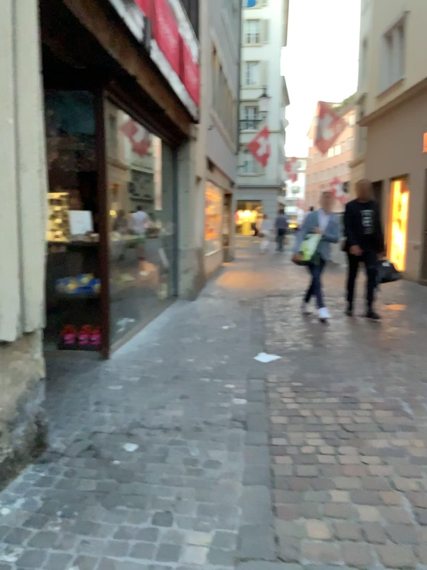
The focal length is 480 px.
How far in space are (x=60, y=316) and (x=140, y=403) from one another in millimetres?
1853

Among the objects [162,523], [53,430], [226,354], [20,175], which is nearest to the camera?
[162,523]

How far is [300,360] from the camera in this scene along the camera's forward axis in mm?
4289

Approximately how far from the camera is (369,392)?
3449 mm

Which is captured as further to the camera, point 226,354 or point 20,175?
point 226,354

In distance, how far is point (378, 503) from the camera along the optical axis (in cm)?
209

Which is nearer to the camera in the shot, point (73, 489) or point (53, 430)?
point (73, 489)

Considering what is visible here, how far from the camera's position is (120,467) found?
2373 millimetres

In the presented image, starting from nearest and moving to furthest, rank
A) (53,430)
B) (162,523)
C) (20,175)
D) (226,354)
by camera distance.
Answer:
(162,523)
(20,175)
(53,430)
(226,354)

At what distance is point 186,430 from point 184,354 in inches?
64.5

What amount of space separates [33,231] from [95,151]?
7.29 ft

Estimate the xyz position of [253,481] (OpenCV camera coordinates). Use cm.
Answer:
(20, 98, 231)

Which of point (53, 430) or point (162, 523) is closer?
point (162, 523)

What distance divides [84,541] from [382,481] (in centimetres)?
137

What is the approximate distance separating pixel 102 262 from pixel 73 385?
1414mm

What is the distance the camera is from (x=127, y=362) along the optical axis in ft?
13.6

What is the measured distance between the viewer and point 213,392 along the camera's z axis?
11.5 feet

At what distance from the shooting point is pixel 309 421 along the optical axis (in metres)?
2.98

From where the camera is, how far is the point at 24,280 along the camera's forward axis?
2.18 m

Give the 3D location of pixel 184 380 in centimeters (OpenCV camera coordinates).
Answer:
(-22, 80, 372)

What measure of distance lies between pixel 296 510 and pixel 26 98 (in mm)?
2154

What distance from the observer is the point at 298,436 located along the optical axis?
2768mm

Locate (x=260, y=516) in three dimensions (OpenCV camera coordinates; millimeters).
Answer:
(203, 1012, 2029)
